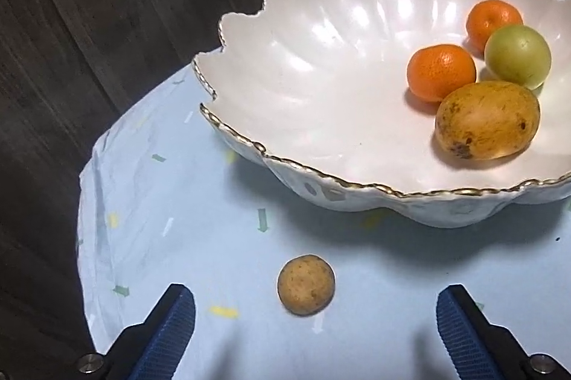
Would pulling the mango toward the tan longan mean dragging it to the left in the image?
yes
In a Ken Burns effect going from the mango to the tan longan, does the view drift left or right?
left
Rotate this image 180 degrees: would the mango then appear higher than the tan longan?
no
